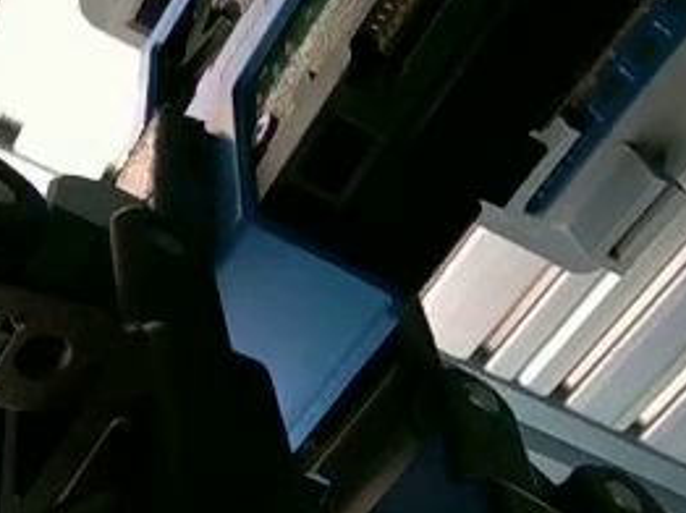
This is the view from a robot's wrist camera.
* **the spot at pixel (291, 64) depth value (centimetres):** 14.5
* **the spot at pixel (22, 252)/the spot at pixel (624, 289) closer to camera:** spot at pixel (22, 252)
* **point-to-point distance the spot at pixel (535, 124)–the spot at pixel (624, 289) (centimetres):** 29.3
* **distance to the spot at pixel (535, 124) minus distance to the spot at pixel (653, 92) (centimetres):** -23.3
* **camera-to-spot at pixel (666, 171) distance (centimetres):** 37.1
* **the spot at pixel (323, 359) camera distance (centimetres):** 13.4
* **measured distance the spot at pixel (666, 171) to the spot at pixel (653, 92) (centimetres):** 3.0
